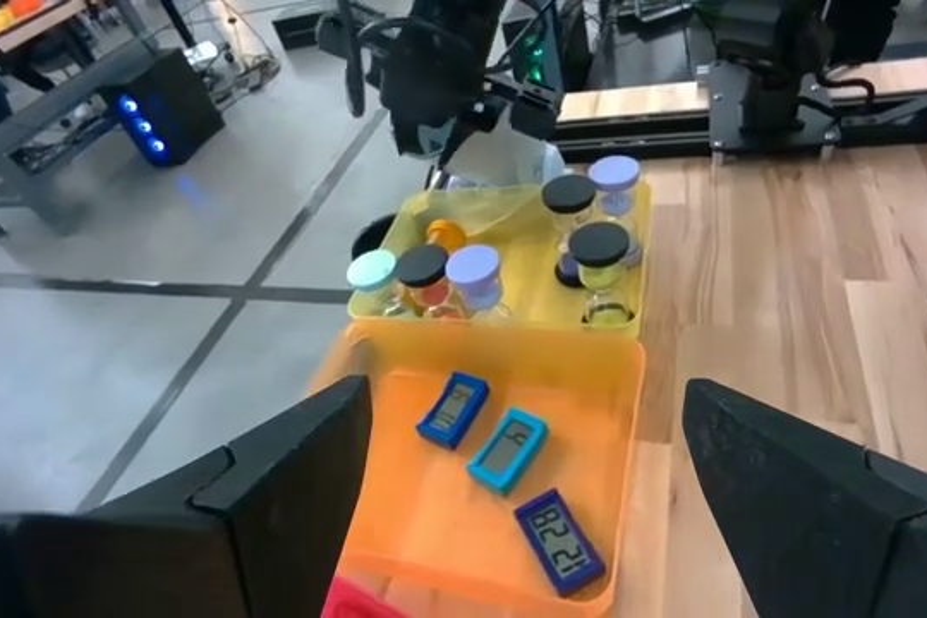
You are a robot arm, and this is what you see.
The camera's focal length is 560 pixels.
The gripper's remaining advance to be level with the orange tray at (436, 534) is 226 millimeters.
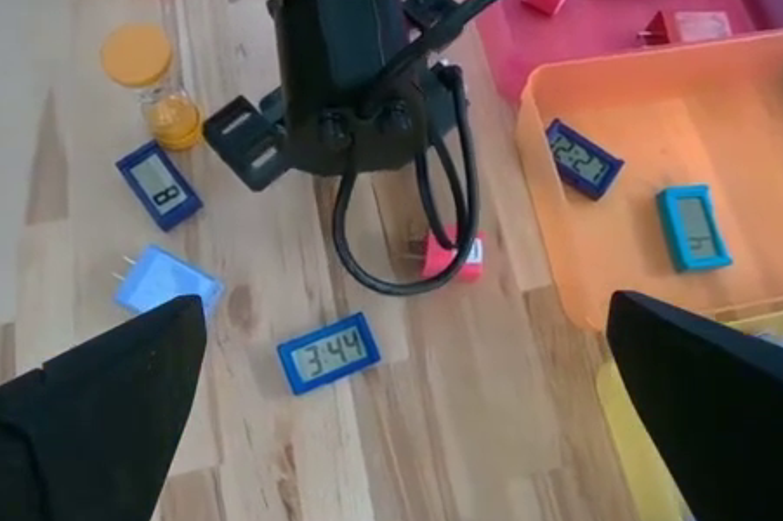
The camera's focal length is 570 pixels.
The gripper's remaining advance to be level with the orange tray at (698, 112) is 360 millimeters.
